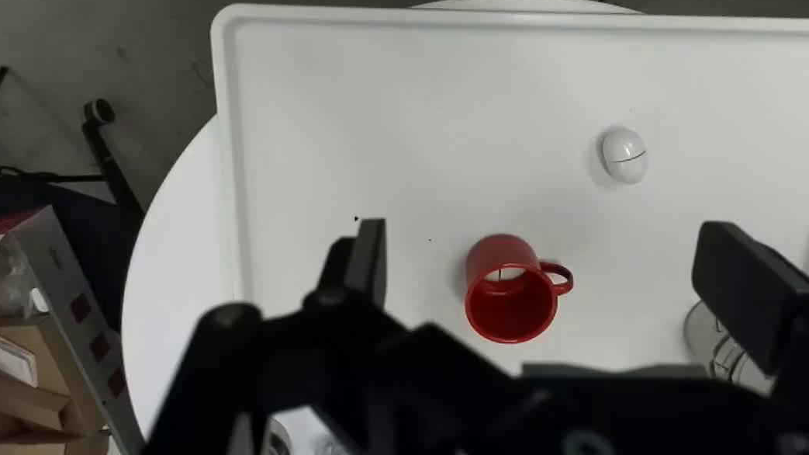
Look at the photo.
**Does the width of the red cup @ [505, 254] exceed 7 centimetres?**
Yes

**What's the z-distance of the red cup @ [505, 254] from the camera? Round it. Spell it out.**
Sixty centimetres

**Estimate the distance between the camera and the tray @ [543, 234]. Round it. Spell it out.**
Sixty-three centimetres

